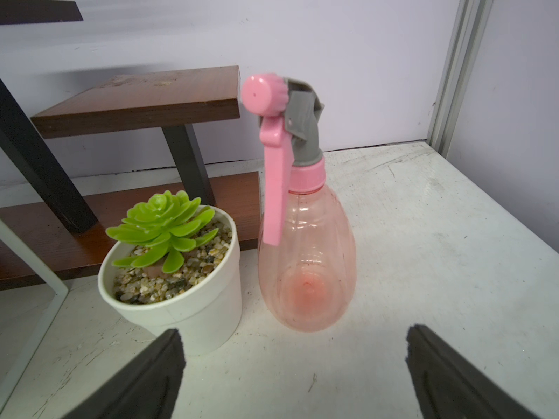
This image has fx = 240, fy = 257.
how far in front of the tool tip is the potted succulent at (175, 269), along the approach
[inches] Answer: Approximately 1.9 inches.
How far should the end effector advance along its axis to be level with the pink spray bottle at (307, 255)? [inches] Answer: I'd say 2.7 inches.
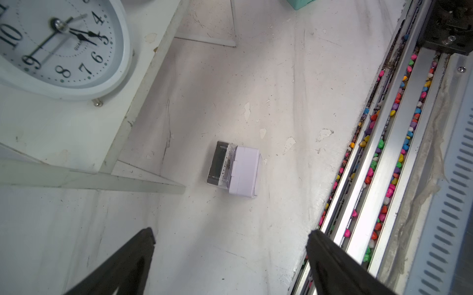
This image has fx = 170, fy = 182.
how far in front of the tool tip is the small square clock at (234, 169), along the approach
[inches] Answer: Approximately 4.6 inches.
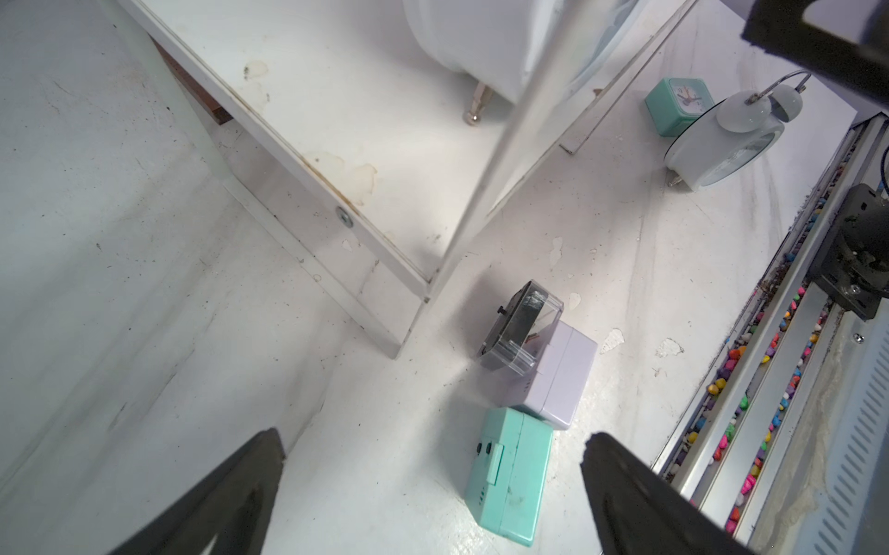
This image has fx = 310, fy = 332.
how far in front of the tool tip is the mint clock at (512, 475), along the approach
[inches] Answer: Approximately 1.8 inches.
